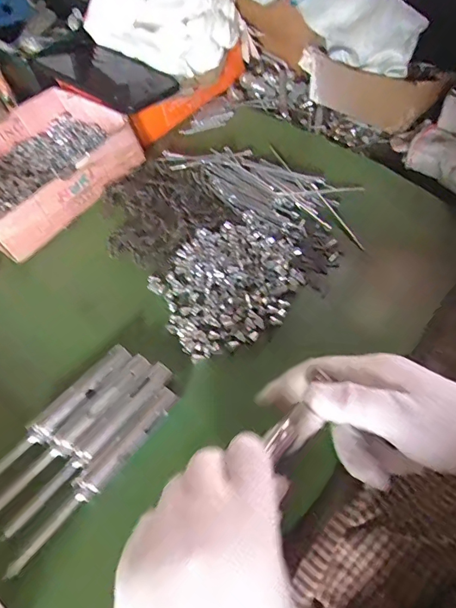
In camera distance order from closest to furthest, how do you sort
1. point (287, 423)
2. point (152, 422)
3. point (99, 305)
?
point (287, 423)
point (152, 422)
point (99, 305)

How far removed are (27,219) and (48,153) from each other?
127 millimetres

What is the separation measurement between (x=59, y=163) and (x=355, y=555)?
0.494 m

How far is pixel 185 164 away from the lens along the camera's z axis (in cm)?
46.4

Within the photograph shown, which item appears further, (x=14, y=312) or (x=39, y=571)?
(x=14, y=312)

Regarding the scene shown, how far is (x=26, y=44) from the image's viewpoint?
49.9 centimetres

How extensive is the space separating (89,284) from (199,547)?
0.899 feet

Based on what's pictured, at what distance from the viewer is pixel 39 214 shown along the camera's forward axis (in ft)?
1.347

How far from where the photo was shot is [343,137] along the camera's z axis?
47.1 cm

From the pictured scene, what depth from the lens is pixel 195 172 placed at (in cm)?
45.9

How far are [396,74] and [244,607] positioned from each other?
450 mm

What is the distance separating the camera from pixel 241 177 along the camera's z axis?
0.448 metres

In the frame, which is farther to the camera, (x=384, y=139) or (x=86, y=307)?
(x=384, y=139)

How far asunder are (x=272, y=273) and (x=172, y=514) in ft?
0.715

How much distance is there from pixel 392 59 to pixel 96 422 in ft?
1.386

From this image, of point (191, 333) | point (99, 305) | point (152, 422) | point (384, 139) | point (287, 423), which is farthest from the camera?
point (384, 139)

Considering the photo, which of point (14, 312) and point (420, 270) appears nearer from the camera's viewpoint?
point (14, 312)

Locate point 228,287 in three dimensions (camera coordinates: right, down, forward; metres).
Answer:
(0.001, -0.016, 0.386)

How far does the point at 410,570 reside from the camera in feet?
1.256

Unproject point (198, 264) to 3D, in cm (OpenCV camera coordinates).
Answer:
(-2.7, -3.7, 40.2)

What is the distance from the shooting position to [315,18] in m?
0.409

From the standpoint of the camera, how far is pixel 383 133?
1.520 ft

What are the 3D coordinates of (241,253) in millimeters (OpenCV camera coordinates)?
(13, -48, 399)
